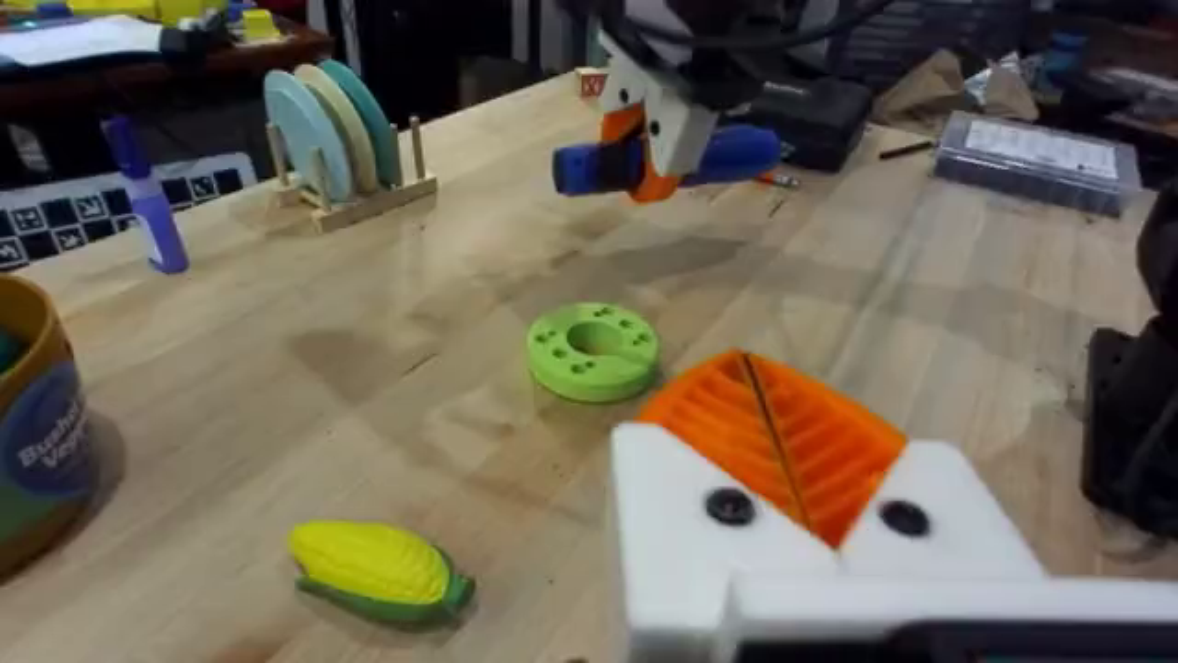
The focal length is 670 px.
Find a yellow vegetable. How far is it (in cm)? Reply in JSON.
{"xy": [374, 568], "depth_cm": 29.4}
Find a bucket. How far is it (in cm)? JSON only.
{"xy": [46, 453], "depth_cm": 29.9}
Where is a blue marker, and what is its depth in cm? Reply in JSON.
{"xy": [150, 201], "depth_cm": 49.6}
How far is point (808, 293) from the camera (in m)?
0.550
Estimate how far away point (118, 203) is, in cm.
136.3
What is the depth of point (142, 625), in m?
0.296
